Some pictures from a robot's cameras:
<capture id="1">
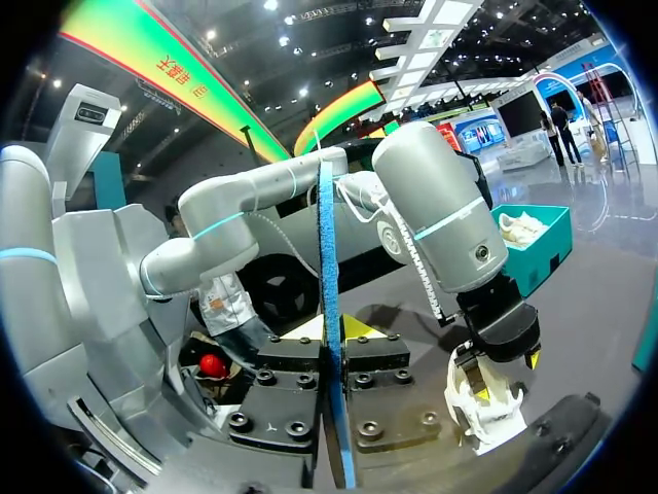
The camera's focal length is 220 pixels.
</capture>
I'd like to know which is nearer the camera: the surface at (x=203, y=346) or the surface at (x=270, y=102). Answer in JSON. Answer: {"result": "surface at (x=203, y=346)"}
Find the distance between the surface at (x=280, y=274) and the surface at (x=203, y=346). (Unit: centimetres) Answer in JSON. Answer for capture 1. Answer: {"result_cm": 138}
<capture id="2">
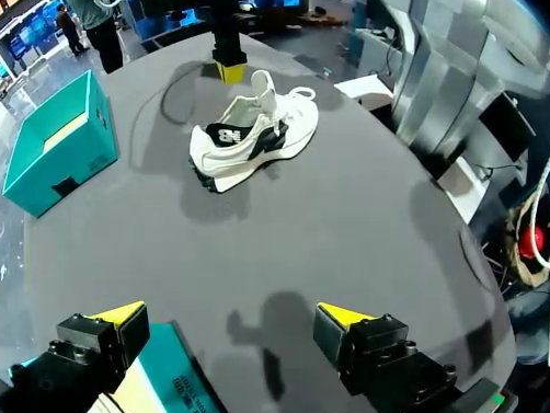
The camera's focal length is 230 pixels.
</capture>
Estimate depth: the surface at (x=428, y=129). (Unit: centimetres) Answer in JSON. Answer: {"result_cm": 67}
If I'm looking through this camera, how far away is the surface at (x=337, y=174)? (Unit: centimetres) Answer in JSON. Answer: {"result_cm": 44}
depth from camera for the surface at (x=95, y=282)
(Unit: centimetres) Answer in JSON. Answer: {"result_cm": 32}
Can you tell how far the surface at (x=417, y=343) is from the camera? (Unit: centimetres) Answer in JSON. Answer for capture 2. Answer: {"result_cm": 29}
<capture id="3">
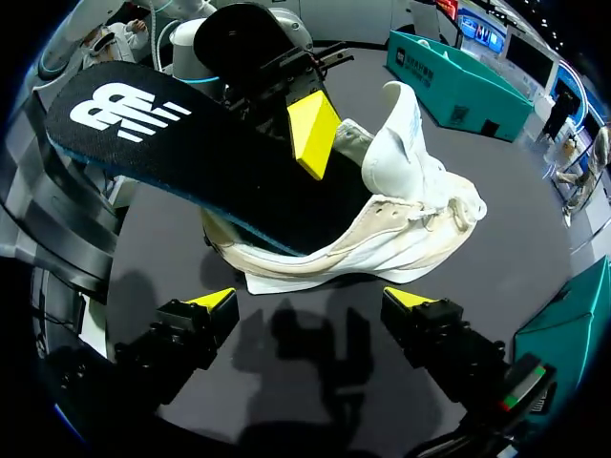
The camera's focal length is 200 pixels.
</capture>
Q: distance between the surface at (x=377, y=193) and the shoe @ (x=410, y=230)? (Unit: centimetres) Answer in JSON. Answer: {"result_cm": 6}
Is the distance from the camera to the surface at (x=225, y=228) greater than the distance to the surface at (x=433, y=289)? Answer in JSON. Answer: {"result": false}
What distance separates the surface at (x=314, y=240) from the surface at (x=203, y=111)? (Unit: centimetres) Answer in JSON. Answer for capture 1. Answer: {"result_cm": 471}
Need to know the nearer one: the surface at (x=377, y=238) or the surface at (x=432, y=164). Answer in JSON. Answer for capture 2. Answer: {"result": "surface at (x=377, y=238)"}
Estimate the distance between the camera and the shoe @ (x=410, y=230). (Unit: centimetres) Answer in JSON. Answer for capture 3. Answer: {"result_cm": 14}
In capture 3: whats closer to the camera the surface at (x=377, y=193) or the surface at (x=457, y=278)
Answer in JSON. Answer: {"result": "surface at (x=377, y=193)"}
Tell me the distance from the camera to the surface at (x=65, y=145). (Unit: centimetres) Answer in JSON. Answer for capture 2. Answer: {"result_cm": 32}
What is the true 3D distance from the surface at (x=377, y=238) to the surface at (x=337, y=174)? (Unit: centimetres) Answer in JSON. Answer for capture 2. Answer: {"result_cm": 14}
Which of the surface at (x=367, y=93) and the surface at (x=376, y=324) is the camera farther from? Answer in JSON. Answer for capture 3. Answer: {"result": "surface at (x=367, y=93)"}
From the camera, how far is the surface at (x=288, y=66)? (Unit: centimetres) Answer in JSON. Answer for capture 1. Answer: {"result_cm": 409}
